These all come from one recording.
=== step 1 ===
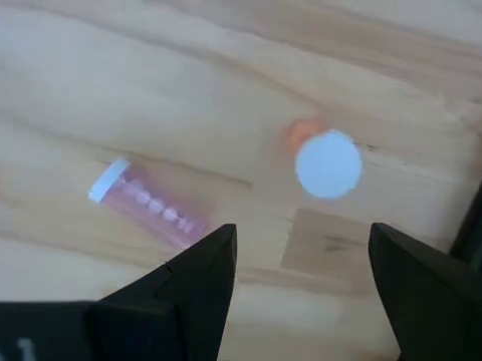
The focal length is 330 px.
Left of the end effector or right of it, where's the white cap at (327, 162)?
right
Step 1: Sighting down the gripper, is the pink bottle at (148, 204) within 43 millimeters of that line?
no
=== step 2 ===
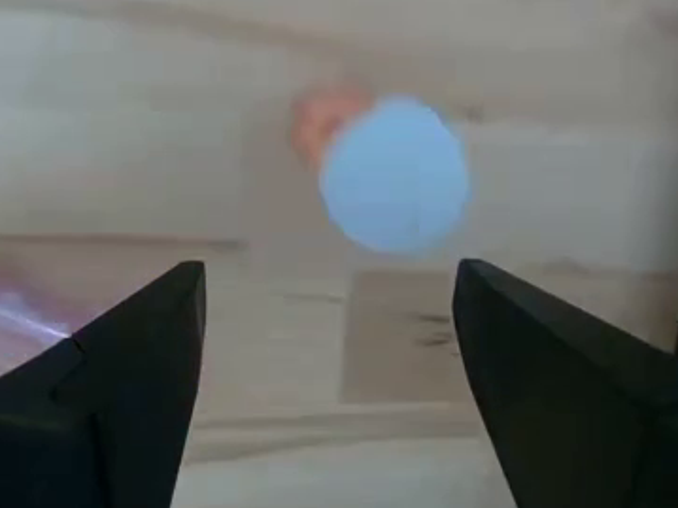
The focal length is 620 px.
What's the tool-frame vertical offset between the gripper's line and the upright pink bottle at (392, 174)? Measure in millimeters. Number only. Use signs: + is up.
19
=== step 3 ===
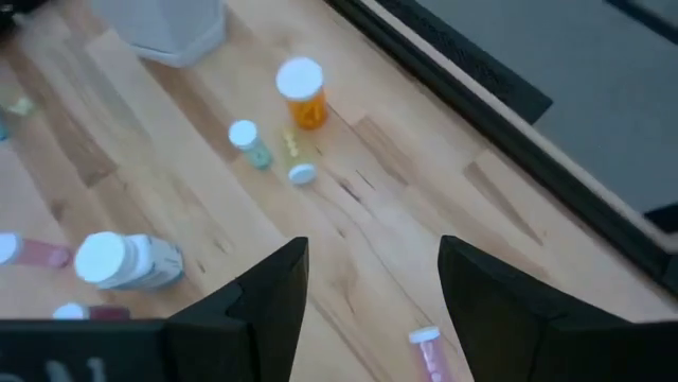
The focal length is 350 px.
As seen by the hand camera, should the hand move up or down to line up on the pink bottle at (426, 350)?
down
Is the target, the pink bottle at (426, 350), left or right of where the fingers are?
right
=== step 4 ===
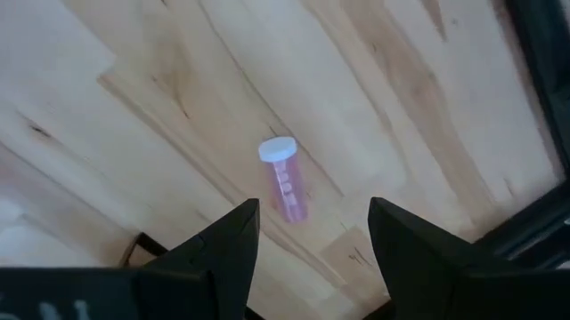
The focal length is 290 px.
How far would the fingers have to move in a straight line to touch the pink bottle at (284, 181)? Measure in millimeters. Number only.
118
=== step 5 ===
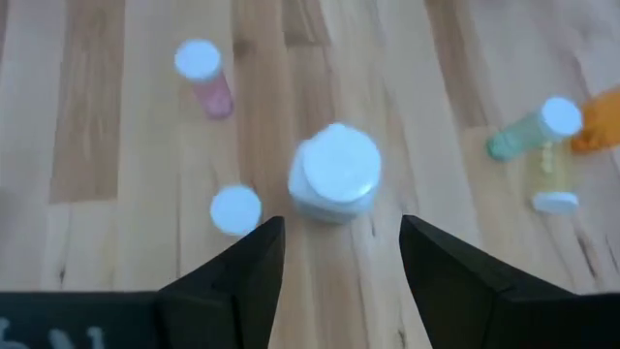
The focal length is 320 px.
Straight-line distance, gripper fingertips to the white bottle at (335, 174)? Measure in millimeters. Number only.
48
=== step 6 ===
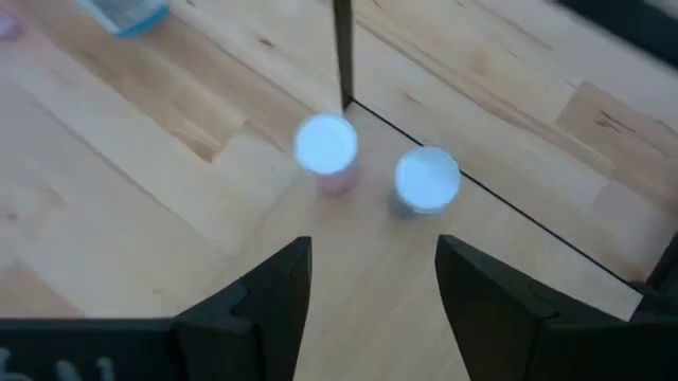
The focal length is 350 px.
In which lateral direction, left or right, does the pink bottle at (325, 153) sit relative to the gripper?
left
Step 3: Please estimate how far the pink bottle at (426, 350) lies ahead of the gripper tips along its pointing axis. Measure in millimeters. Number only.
139
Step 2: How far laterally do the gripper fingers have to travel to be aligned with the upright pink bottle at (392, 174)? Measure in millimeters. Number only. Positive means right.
10
